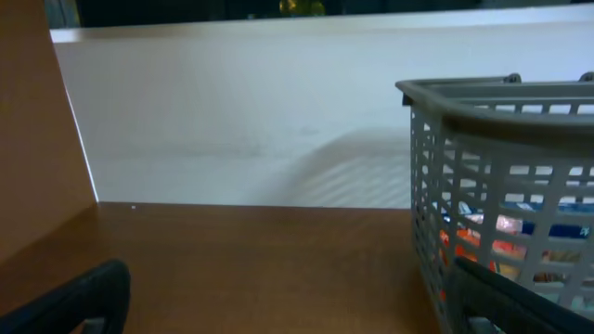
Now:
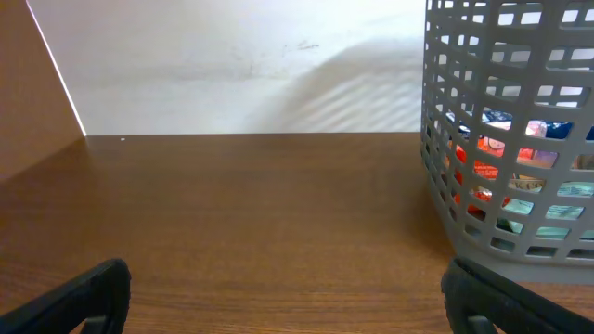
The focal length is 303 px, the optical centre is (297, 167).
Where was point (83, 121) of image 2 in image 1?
[98, 187]
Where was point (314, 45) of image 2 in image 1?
[315, 131]
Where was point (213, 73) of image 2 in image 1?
[223, 151]
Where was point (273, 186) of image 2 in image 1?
[274, 264]
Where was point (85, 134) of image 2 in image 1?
[98, 200]
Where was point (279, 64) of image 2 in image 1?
[284, 146]
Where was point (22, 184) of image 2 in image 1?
[36, 253]
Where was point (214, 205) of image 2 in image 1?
[219, 283]
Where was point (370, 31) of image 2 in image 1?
[365, 121]
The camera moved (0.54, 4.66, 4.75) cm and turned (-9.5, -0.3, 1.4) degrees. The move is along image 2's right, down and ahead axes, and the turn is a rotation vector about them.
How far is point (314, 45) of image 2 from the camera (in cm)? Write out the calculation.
Same point in image 1: (315, 131)
Lens distortion: small
With the camera's turn undone = (315, 131) rotated by (9.5, 0.3, -1.4) degrees = (316, 78)
Shift in y = 78 - 45 = 33 px
Pixels from centre = 78 - 167 = -89 px
Depth = (focal length * move down - pixels from centre * move ahead) / shift = (303 * 4.66 - (-89) * 4.75) / 33 = (1411.98 - (-422.75)) / 33 = 1834.73 / 33 = 55.6 cm
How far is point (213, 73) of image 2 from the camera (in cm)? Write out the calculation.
Same point in image 1: (223, 151)
Lens distortion: small
With the camera's turn undone = (223, 151) rotated by (9.5, 0.3, -1.4) degrees = (222, 102)
Shift in y = 102 - 73 = 29 px
Pixels from centre = 102 - 167 = -65 px
Depth = (focal length * move down - pixels from centre * move ahead) / shift = (303 * 4.66 - (-65) * 4.75) / 29 = (1411.98 - (-308.75)) / 29 = 1720.73 / 29 = 59.3 cm
